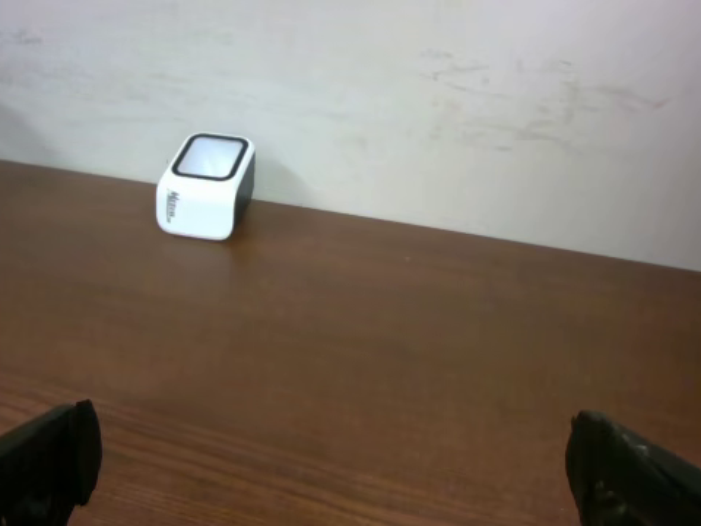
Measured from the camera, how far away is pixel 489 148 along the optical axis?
0.574m

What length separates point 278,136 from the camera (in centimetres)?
61.1

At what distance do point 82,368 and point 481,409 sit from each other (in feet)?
0.964

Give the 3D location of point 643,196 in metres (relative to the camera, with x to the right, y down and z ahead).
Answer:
(0.341, -0.078, 0.571)

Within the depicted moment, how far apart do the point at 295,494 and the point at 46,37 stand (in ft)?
2.149

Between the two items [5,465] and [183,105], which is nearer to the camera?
[5,465]

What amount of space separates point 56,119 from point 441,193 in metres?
0.550

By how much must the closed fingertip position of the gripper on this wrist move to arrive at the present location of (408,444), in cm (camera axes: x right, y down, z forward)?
(4.4, 8.5, 21.9)

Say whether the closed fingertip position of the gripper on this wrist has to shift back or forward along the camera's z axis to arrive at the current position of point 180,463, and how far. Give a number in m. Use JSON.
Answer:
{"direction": "forward", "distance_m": 0.184}

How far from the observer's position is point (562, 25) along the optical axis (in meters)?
0.500

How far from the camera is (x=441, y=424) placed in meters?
0.334

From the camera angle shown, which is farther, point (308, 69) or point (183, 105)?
point (183, 105)

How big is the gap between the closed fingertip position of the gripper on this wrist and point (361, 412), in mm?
249

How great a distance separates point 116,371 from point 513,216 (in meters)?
0.485

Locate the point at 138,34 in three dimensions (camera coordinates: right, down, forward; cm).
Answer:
(-26.8, -28.8, 57.7)

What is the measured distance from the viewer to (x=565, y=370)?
406 millimetres

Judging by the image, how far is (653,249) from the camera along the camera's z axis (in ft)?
1.970

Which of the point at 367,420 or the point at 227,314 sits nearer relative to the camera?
the point at 367,420

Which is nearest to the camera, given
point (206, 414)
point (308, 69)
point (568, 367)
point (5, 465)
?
point (5, 465)

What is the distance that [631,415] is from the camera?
36.8 cm

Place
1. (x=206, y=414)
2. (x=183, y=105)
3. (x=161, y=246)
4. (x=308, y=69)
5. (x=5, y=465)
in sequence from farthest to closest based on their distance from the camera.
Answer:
1. (x=183, y=105)
2. (x=308, y=69)
3. (x=161, y=246)
4. (x=206, y=414)
5. (x=5, y=465)

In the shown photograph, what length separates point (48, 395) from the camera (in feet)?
1.016

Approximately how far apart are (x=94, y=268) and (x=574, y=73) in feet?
1.776

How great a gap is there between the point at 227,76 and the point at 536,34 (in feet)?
1.177

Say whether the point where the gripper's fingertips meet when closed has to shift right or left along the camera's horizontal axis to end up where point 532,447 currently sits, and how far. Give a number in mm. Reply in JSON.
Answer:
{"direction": "right", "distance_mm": 128}

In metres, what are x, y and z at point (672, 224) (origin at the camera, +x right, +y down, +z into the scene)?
(0.380, -0.046, 0.581)

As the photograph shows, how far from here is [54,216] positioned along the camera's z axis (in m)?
0.543
